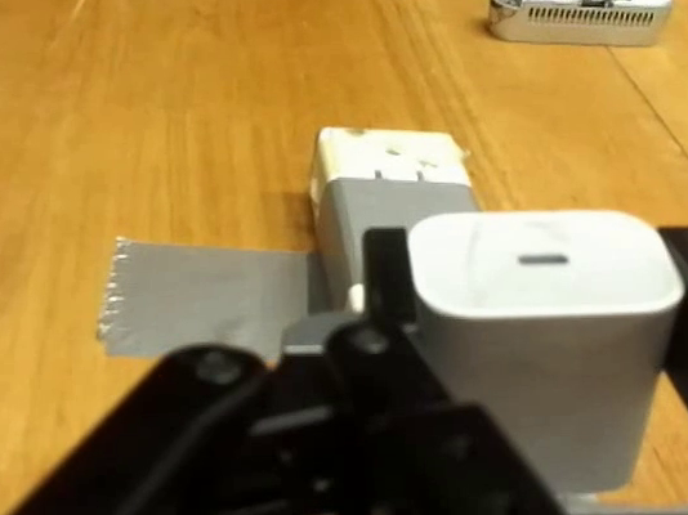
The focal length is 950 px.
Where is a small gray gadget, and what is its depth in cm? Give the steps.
Location: (577, 22)
Endpoints: (490, 6), (670, 14)
Span in the image = √((670 − 490)² + (14 − 6)²) = 180 px
Physical span ≈ 8.7 cm
Distance = focal length × physical span ÷ span in the image = 950 × 8.7 ÷ 180 = 45.9 cm
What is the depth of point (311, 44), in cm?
40.2
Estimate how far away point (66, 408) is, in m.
0.223
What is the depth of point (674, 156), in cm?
37.0
